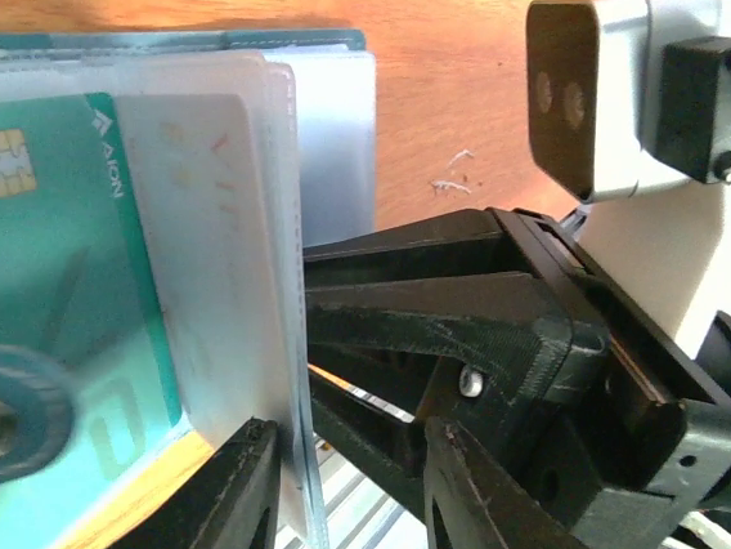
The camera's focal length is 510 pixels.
| the spot at (659, 464) distance to camera | 9.1 centimetres |
| the spot at (328, 326) distance to camera | 11.1 centimetres |
| the spot at (86, 441) distance to camera | 11.7 centimetres |
| the spot at (654, 251) distance to camera | 11.7 centimetres |
| the spot at (610, 26) distance to camera | 9.3 centimetres |
| the spot at (265, 159) distance to camera | 7.6 centimetres |
| the spot at (138, 22) distance from viewpoint | 10.9 centimetres |
